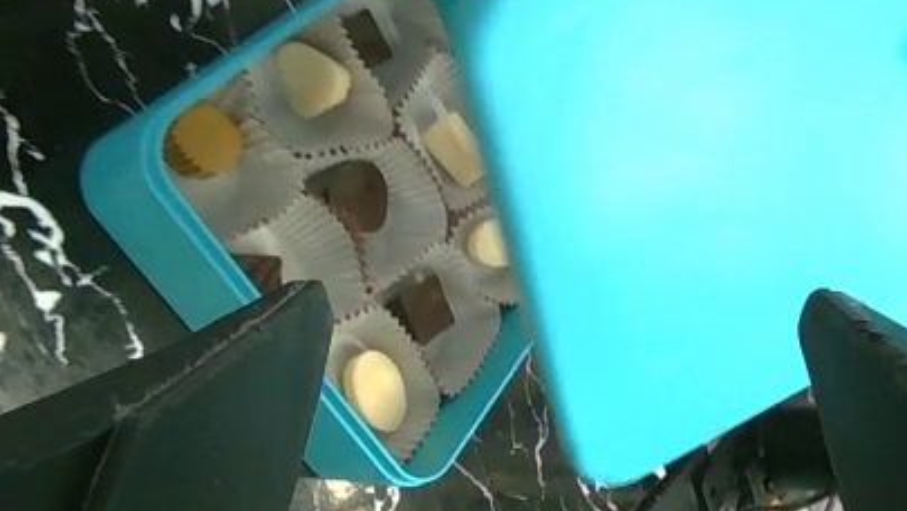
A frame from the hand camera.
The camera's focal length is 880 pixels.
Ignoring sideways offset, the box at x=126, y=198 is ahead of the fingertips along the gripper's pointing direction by 11.7 centimetres.
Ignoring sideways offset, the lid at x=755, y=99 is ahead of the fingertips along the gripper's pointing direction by 9.0 centimetres.
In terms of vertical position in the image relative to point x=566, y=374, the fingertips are further up.
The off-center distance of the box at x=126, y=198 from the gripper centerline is 15.9 centimetres left.
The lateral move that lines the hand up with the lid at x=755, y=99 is 4.9 centimetres right.
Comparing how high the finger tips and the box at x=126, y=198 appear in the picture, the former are lower.
